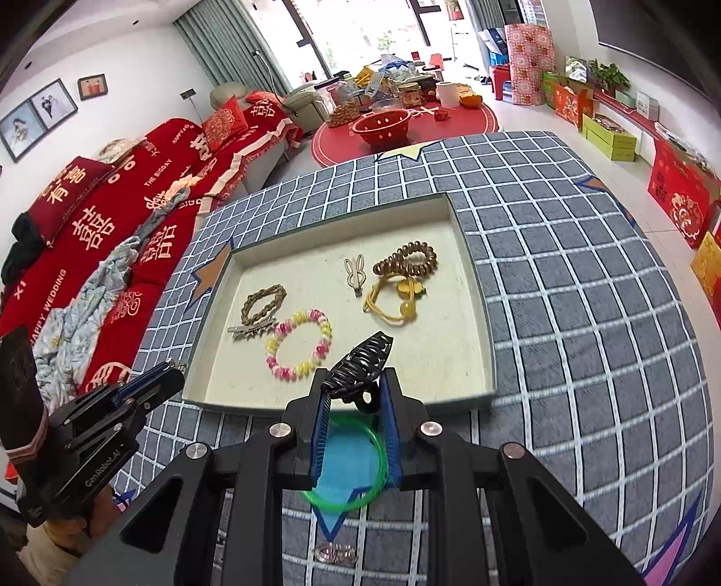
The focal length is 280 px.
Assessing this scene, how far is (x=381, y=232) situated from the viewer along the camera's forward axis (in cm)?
30.7

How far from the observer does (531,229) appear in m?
0.239

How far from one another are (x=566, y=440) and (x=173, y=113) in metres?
3.122

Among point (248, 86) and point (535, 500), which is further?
point (248, 86)

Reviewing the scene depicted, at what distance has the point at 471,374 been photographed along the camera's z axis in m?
0.190

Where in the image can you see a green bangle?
(347, 464)

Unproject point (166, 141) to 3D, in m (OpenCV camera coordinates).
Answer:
(-1.401, -1.253, 1.453)

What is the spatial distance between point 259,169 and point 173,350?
158.2 cm

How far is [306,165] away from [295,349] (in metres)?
1.980

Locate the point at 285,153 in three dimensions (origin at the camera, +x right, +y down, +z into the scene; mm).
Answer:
(-563, -1293, 2008)

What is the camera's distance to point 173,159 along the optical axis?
58.00 inches

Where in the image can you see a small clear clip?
(336,552)

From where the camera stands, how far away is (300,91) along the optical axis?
2130 mm

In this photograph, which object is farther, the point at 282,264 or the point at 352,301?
the point at 282,264

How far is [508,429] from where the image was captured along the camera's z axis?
6.18 inches

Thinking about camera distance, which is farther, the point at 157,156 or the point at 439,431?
the point at 157,156

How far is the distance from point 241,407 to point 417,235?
24.2 cm

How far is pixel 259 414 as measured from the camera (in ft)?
0.721

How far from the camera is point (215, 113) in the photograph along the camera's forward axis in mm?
1632
